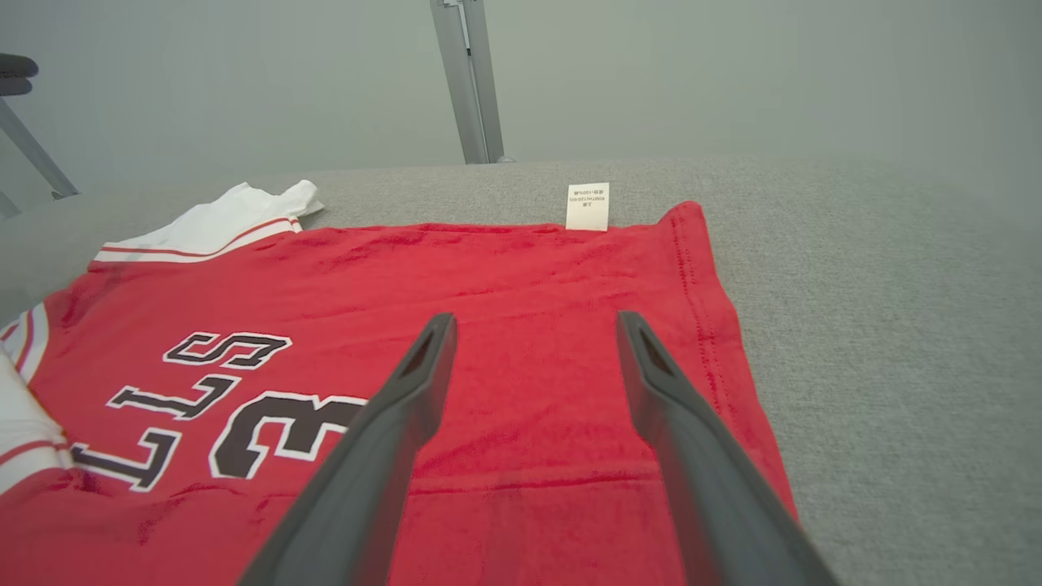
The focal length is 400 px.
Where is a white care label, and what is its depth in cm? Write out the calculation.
Location: (588, 196)
Opposite edges: (586, 230), (588, 184)
Apparent size = √((588 - 586)² + (230 - 184)²) = 46 px
Physical size ≈ 3.0 cm
Depth = focal length × physical size / apparent size = 400 × 3.0 / 46 = 26.1 cm
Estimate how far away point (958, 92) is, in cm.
51.3
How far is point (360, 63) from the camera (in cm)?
61.8
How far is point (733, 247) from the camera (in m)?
0.242
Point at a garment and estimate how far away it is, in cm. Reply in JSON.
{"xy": [193, 369], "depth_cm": 20.5}
